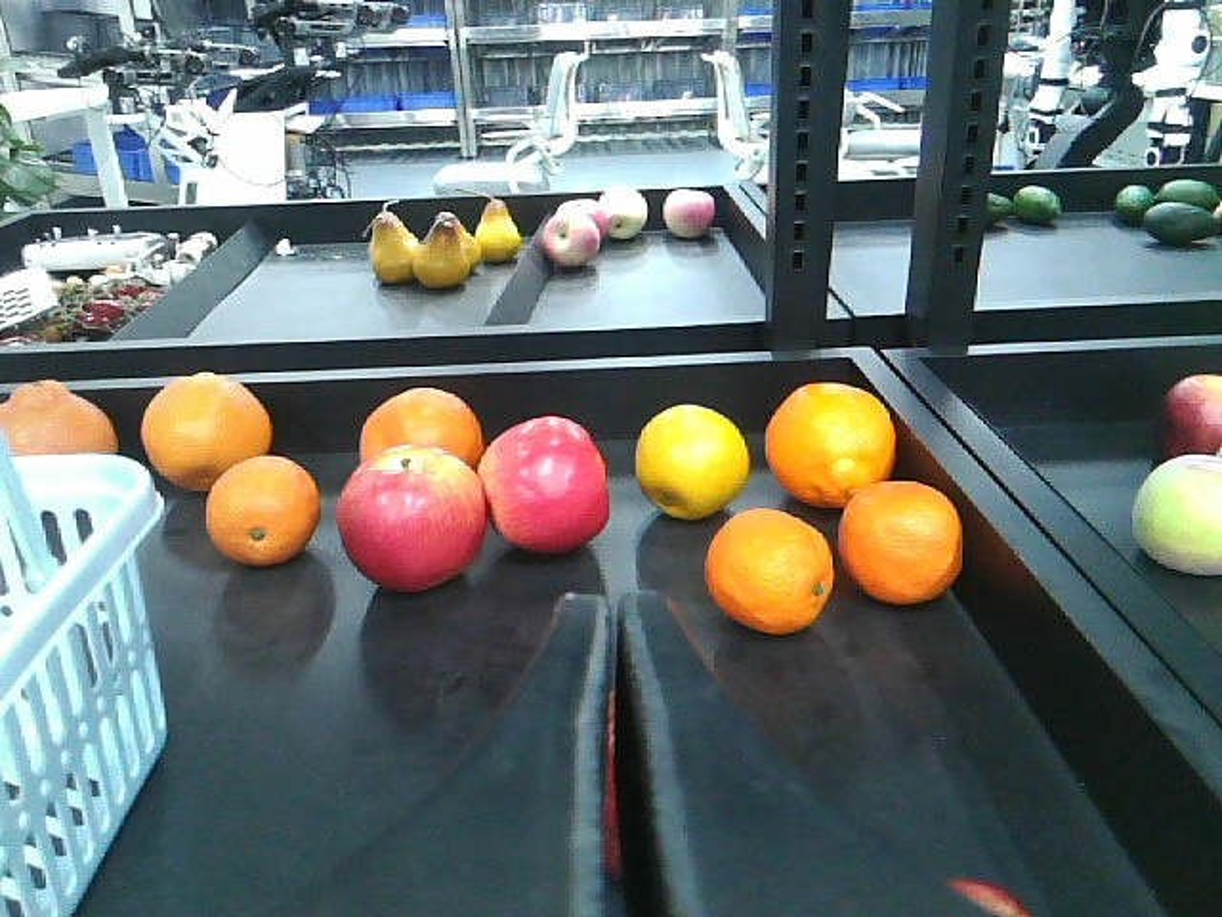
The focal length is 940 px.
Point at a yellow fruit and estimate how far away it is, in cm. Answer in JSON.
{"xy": [694, 457], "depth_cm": 66.6}
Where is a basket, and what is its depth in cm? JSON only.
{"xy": [83, 711], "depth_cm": 40.1}
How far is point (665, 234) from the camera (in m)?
1.513
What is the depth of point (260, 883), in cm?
42.2
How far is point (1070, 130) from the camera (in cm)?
241.5
